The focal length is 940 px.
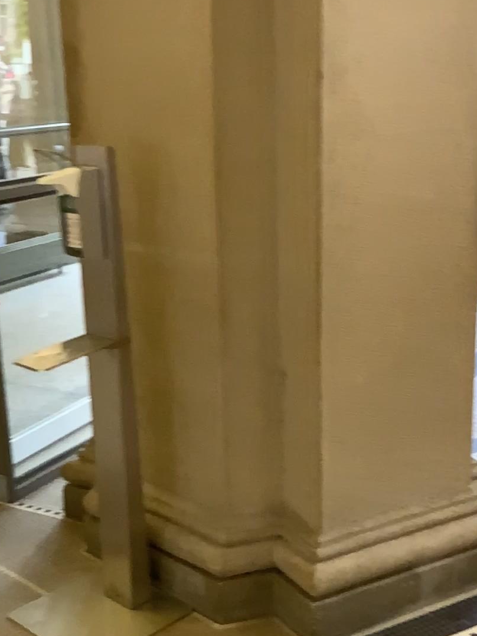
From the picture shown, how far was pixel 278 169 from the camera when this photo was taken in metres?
2.47

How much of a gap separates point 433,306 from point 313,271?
413 millimetres

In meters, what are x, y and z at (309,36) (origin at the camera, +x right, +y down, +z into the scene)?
(0.17, -0.68, 2.31)

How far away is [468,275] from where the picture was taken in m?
2.68

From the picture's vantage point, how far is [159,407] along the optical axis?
281 centimetres

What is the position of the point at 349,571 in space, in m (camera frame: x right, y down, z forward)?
(0.31, 0.70, 2.59)

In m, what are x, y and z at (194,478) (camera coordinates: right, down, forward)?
(-0.13, 0.47, 2.72)

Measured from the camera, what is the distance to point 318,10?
2261mm

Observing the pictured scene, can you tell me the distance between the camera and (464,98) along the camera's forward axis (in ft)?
8.28

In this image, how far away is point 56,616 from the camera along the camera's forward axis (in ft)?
8.85

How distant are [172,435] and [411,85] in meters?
1.18

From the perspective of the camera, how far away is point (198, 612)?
2684mm

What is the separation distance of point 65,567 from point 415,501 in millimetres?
1132

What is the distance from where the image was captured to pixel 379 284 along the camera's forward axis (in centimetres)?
251

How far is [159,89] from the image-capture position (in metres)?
2.53

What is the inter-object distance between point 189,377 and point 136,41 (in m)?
0.93
